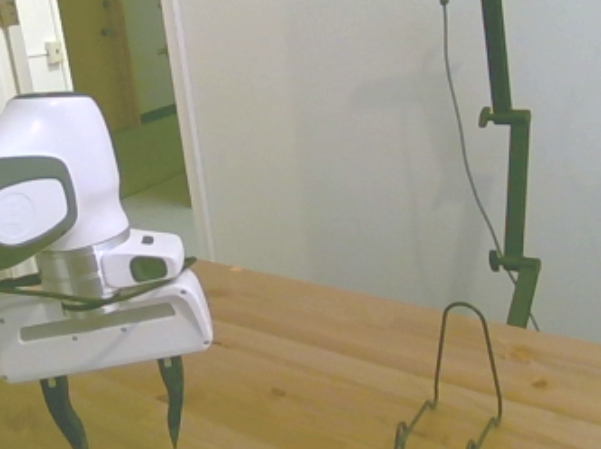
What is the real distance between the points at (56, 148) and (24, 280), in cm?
14.2
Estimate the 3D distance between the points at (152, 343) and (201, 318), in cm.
5.1
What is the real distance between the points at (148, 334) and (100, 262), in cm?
8.8
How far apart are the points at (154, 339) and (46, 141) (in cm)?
20.6
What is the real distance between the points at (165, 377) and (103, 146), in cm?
22.3
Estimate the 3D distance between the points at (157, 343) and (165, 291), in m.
0.05
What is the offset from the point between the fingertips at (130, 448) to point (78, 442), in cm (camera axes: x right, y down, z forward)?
-4.7, -1.1, -1.5
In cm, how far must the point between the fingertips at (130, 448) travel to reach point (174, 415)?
5.9
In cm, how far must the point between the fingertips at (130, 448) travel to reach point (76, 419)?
6.2
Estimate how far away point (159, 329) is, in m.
0.64
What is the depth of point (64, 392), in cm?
65.7
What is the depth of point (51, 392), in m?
0.66
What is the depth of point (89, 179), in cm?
59.3
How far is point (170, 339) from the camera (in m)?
0.64
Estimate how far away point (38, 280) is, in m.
0.64
